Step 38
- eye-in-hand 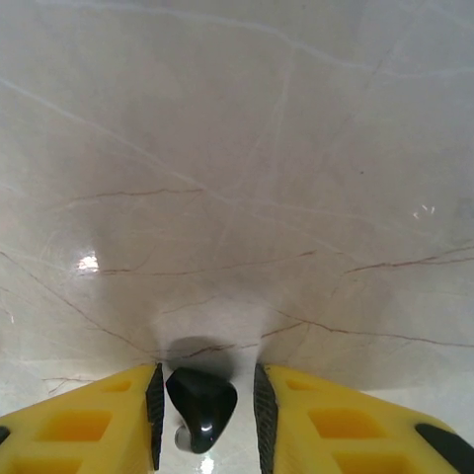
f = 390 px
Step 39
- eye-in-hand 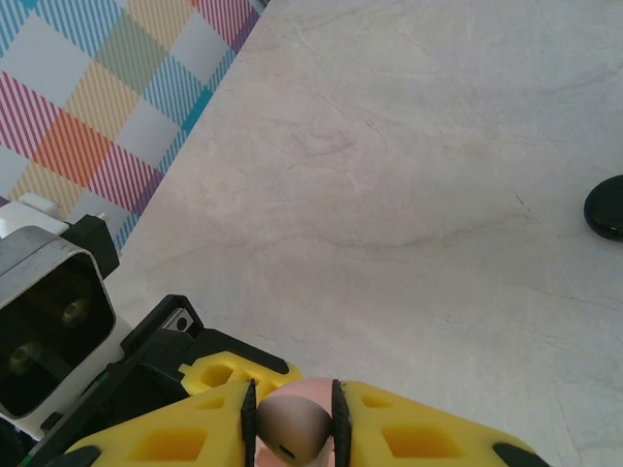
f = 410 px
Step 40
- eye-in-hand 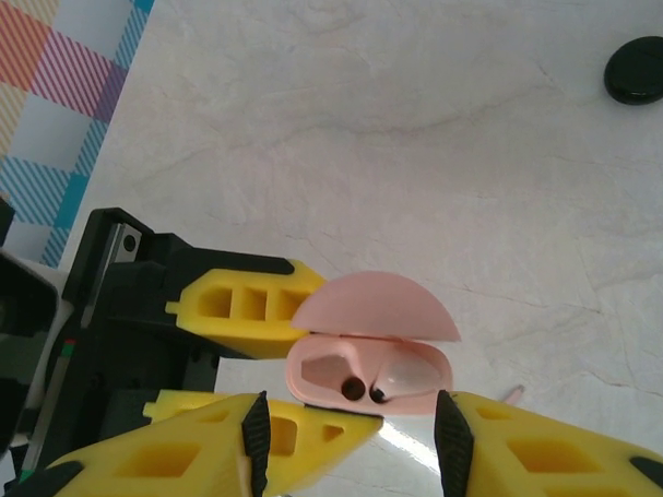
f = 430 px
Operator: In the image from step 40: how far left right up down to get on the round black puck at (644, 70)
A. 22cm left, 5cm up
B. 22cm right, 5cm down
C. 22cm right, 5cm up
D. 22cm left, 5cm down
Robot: C
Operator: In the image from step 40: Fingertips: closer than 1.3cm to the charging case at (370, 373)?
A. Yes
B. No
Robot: B
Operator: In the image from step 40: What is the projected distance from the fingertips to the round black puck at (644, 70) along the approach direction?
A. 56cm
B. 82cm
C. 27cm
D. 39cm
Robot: C
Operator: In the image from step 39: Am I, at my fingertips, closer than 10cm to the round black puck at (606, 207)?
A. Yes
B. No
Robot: B
